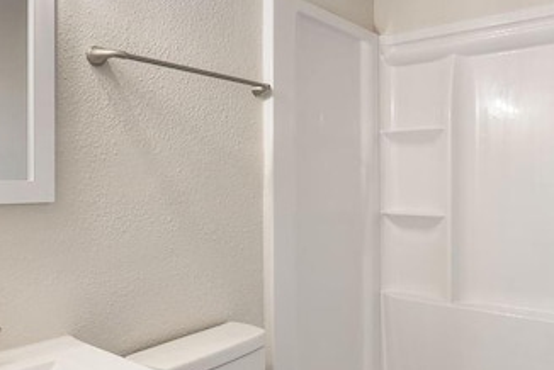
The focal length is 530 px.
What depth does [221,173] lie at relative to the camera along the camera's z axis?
171cm

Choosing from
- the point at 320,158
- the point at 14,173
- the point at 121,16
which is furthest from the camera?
the point at 320,158

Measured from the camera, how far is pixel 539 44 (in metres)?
2.06

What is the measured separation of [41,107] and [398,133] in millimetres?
1562

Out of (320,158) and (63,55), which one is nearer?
(63,55)

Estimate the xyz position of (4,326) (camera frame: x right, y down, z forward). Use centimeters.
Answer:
(-61, 32, 119)

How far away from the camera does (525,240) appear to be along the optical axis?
2.04 meters

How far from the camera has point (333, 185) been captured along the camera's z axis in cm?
219

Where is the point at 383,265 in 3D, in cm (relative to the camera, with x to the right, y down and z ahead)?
(50, 38, 242)

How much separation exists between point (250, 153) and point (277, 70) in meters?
0.32

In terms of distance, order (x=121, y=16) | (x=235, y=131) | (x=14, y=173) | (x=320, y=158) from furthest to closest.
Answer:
(x=320, y=158), (x=235, y=131), (x=121, y=16), (x=14, y=173)

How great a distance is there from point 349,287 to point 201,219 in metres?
0.88

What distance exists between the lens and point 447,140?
2.24 meters

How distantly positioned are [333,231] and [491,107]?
2.71 ft

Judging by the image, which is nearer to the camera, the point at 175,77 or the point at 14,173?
the point at 14,173

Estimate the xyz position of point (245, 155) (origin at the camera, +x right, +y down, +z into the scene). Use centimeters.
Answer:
(-10, -9, 180)

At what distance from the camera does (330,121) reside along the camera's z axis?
7.21 ft

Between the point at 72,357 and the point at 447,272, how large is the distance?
1.58m

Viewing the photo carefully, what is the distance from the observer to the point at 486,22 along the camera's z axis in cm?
214

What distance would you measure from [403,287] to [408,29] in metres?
1.15

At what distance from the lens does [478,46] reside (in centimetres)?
219

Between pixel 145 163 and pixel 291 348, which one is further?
pixel 291 348

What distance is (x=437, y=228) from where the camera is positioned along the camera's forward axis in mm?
2275
